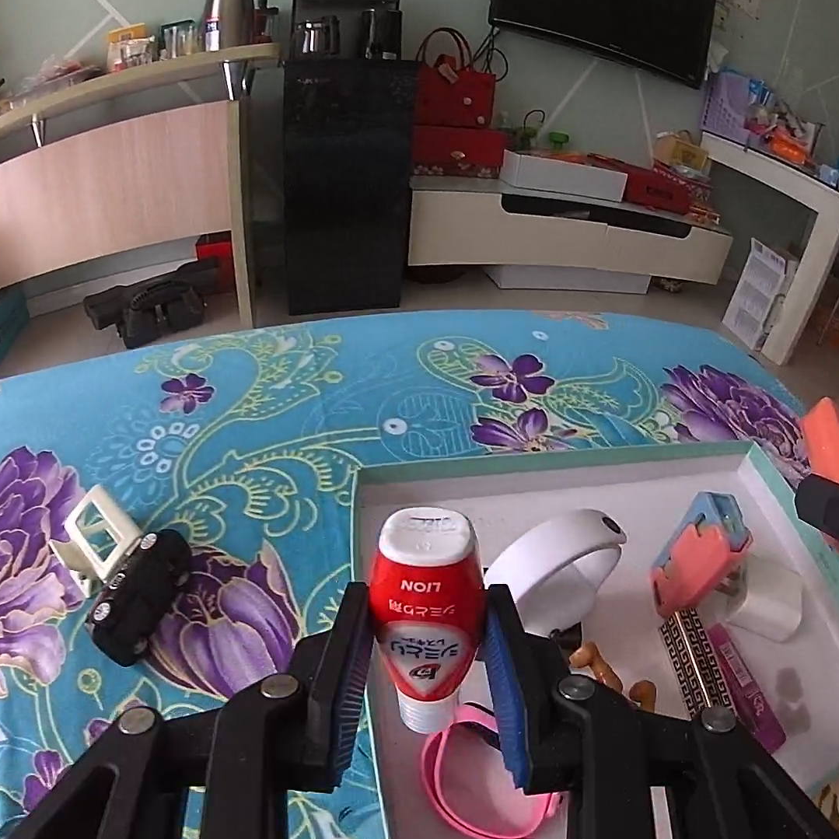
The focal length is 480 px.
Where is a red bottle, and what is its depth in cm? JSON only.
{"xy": [428, 598], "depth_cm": 10.3}
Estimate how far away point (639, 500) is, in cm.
28.5
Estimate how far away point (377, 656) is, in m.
0.206
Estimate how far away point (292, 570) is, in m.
0.240
